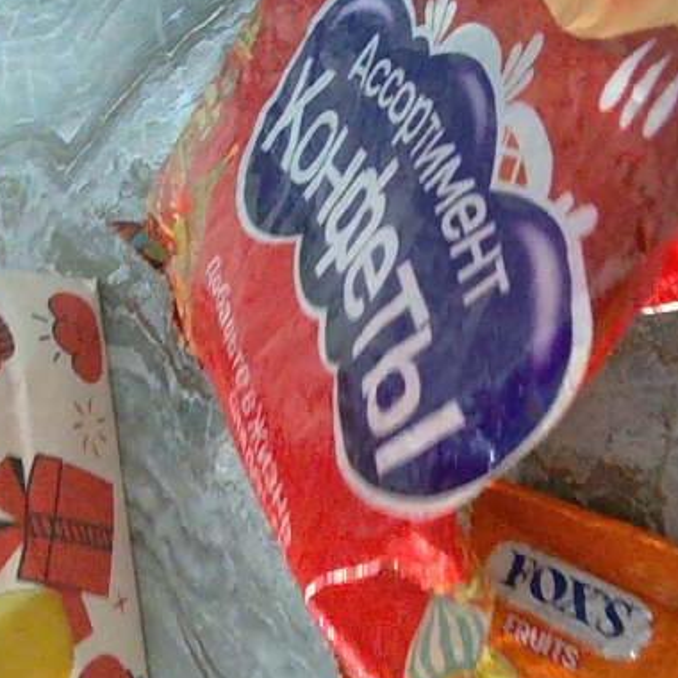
Tapping the orange packet located at (616, 677) on its left side as the camera sees it: will that move the orange packet located at (616, 677) away from the large red packet located at (430, 181)?
Options: yes | no
=> yes
From the camera's view, is it untrue that the large red packet located at (430, 181) is not to the right of the orange packet located at (616, 677)?
Options: yes | no
=> no
